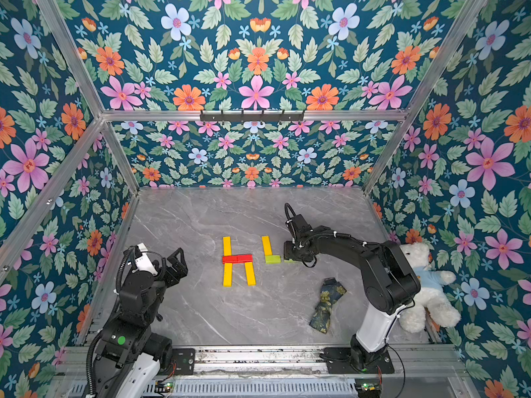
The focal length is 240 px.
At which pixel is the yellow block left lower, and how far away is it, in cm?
(250, 276), 91.8 cm
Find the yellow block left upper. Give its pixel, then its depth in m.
(227, 276), 0.925 m
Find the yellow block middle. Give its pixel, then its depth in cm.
(267, 248), 100.1 cm
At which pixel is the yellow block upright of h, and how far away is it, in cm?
(226, 241), 102.3 cm
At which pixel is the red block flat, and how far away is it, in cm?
(226, 259), 97.0 cm
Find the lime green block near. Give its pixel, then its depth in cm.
(269, 259), 97.0 cm
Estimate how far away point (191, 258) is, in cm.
98.6
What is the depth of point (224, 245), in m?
1.007
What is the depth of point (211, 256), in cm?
98.9
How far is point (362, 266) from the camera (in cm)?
51.6
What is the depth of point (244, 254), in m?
0.985
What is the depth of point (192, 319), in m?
0.840
